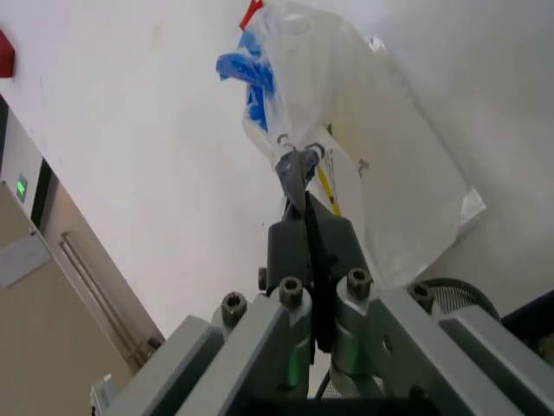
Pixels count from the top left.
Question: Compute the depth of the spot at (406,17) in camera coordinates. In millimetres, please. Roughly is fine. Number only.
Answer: 449

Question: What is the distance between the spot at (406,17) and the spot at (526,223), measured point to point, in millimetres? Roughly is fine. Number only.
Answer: 320

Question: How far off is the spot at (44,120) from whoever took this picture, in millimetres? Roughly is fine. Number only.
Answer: 900

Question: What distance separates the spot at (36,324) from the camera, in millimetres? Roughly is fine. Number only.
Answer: 1812

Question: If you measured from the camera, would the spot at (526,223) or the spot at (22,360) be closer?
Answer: spot at (526,223)

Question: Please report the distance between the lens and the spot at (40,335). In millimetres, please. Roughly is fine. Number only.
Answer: 1798

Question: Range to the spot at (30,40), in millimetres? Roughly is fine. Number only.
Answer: 823

